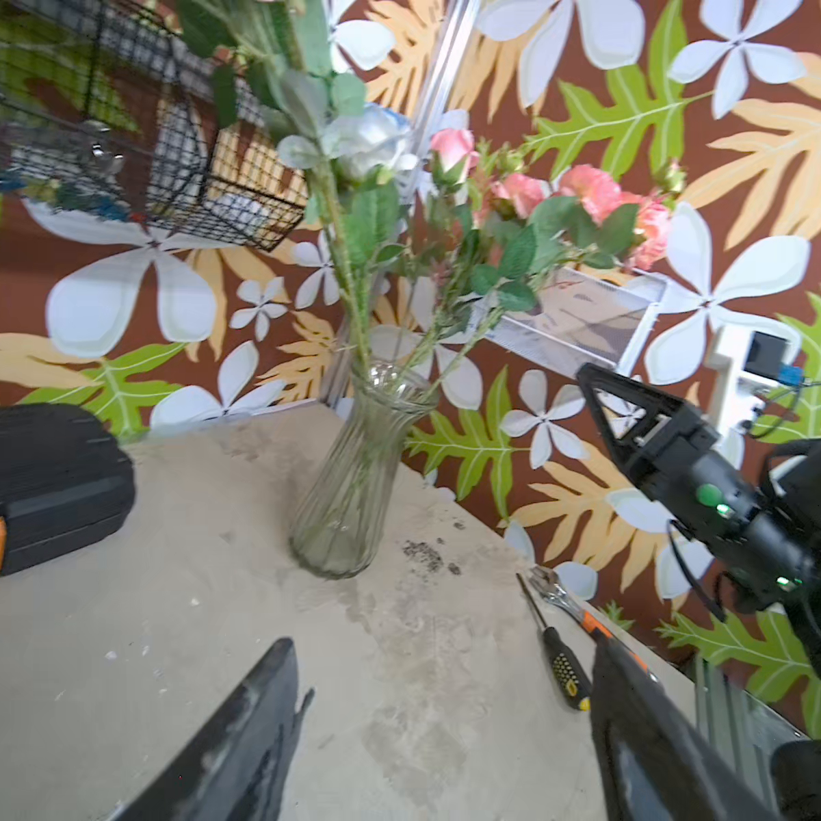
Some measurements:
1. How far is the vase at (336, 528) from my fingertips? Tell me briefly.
The Euclidean distance from the gripper fingertips to the vase at (336, 528) is 0.410 m.
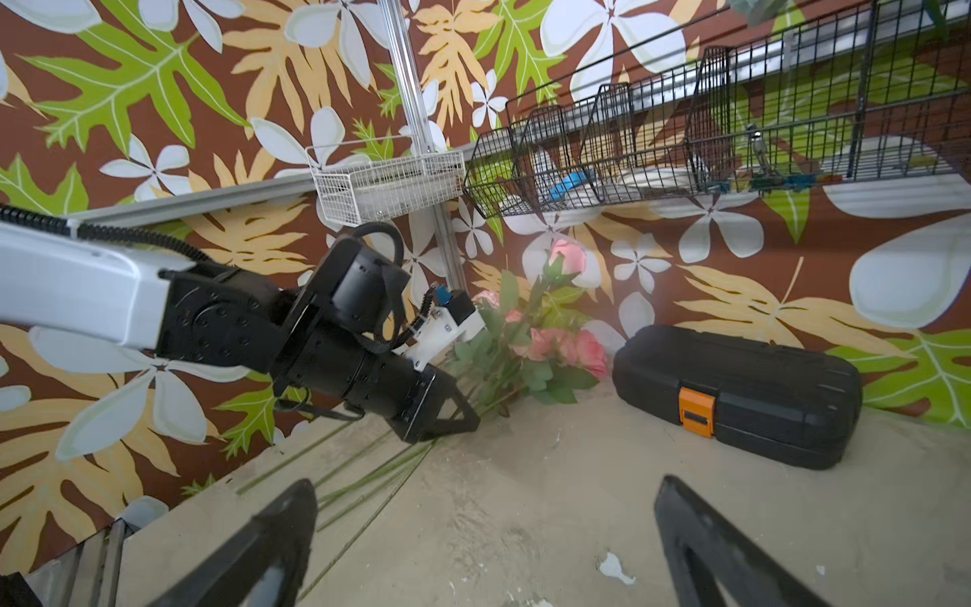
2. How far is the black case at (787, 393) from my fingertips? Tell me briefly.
The Euclidean distance from the gripper fingertips to the black case at (787, 393) is 0.424 m.
